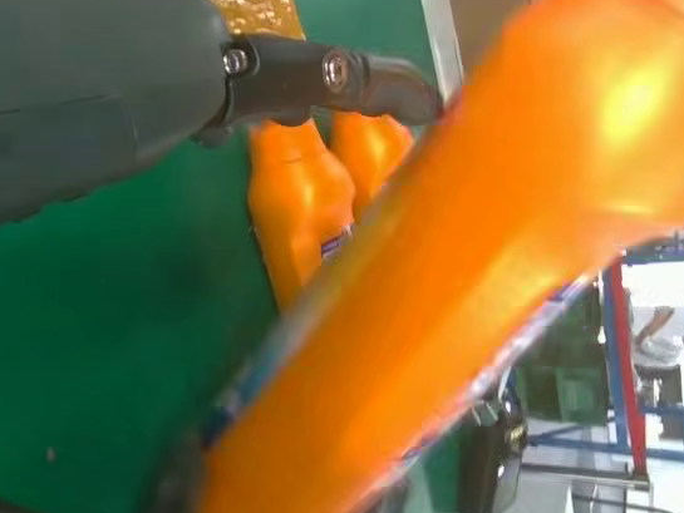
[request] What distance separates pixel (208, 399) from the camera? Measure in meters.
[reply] Estimated at 0.392 m.
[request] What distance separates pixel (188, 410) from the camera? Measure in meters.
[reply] Estimated at 0.377 m.
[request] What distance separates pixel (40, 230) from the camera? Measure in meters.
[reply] Estimated at 0.293 m.
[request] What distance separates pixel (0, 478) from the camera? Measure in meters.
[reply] Estimated at 0.268 m.
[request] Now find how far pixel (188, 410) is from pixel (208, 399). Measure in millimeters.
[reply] ~19 mm
